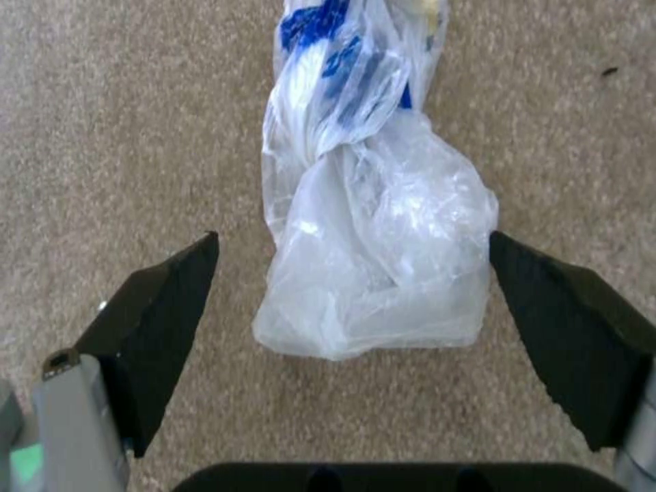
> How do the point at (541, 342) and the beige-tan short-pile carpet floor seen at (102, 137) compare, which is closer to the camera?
The point at (541, 342)
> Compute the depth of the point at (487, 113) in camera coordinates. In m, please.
0.174 m
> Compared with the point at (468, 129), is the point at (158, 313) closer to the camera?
Yes
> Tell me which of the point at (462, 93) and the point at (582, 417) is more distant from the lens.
The point at (462, 93)
